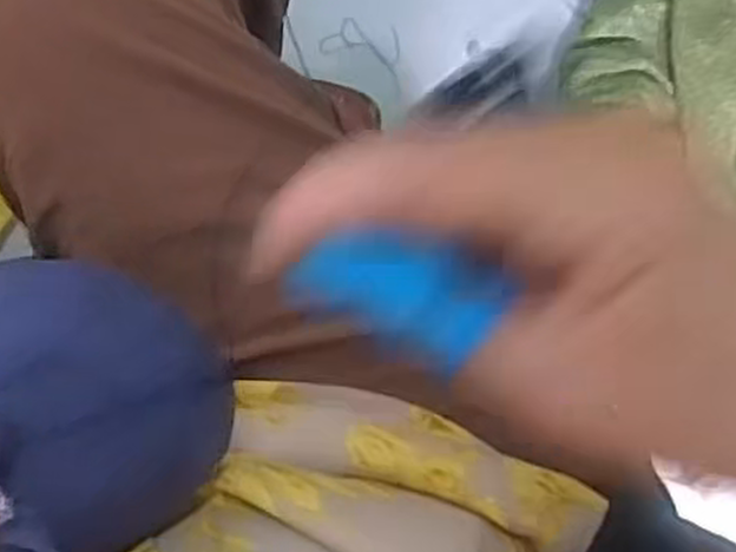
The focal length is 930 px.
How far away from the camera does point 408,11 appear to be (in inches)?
31.76

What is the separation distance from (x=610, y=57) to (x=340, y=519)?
616mm

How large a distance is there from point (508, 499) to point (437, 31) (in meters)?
0.577

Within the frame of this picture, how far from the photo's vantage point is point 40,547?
0.241 metres

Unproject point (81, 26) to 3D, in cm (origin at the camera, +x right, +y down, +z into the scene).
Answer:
(-10.0, -8.7, 30.8)

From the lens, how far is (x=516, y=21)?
2.684 feet

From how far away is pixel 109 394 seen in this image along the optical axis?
26.1cm

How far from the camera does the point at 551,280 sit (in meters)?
0.191

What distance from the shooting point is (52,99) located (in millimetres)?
313

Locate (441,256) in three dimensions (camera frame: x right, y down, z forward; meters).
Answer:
(0.014, -0.004, 0.194)

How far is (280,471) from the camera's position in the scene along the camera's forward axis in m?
0.308

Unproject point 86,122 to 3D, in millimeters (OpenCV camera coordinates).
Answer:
(-100, -55, 317)

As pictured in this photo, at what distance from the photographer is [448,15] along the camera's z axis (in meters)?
0.816

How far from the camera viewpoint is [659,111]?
0.806 metres
